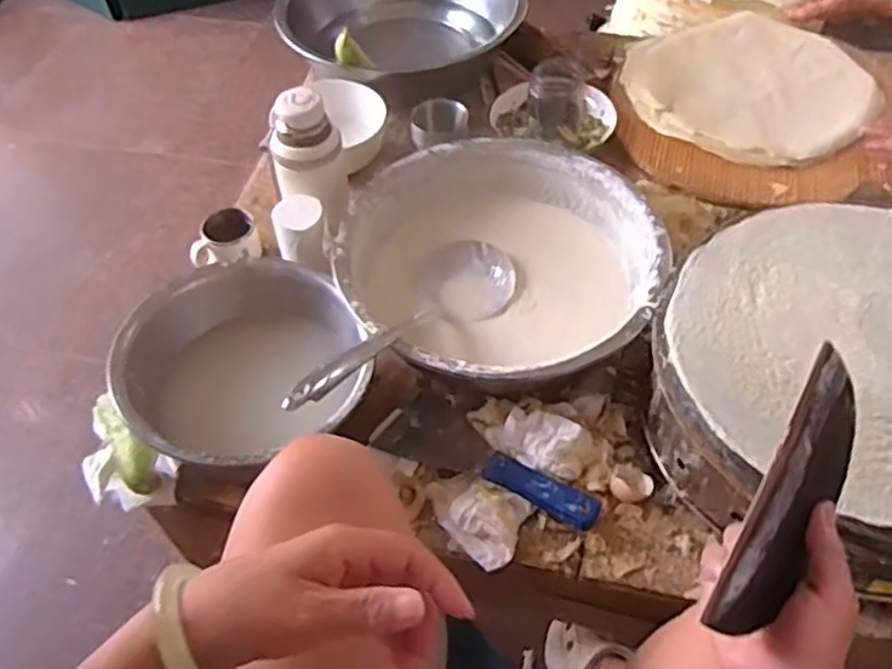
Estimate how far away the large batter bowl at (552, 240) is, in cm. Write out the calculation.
Endpoints: (330, 261), (673, 261)
True span: about 39.4 cm
Span in the image = 673 - 330 = 343 px
Focal length: about 740 px
Distance from the camera = focal length * true span / span in the image = 740 * 39.4 / 343 = 85.0 cm
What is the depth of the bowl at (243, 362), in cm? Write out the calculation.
Endpoints: (128, 426), (347, 304)
True span: about 26.7 cm
Span in the image = sqrt((347 - 128)^2 + (426 - 304)^2) = 251 px
Distance from the camera = focal length * true span / span in the image = 740 * 26.7 / 251 = 78.7 cm
